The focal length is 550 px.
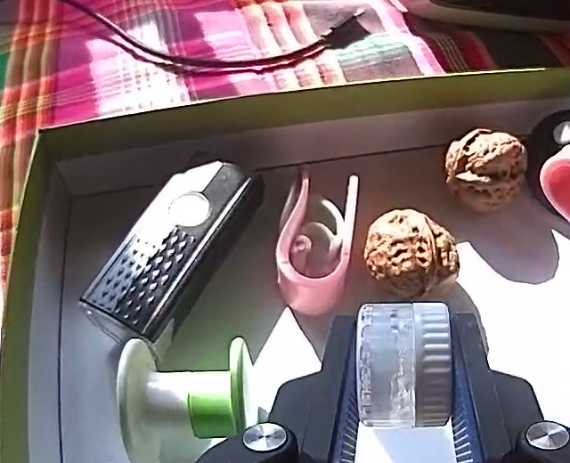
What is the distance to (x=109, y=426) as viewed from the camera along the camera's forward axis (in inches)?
5.78

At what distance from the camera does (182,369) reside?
157mm

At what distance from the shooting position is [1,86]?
24.3cm

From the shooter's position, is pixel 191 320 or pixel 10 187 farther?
pixel 10 187

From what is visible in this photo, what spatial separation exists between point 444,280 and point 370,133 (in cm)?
6.6

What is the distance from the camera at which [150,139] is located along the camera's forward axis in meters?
0.18

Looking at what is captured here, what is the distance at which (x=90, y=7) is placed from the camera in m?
0.27

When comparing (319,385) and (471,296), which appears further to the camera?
(471,296)

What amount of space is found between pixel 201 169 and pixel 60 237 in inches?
2.23

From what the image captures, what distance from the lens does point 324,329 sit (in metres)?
0.16

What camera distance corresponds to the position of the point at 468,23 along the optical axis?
0.25 metres

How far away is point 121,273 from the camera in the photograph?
0.15 metres

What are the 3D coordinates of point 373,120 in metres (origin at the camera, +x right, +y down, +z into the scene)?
(0.031, -0.039, 0.190)

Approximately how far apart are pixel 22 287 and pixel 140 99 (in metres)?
0.11

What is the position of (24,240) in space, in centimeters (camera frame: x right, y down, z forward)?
(-7.8, 0.4, 14.9)

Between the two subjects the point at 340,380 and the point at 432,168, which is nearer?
the point at 340,380

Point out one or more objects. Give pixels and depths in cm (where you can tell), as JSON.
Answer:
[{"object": "clear ribbed wheel", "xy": [402, 365]}, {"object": "tray", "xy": [20, 261], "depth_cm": 14.5}]

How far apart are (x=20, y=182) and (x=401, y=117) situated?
15.2 cm
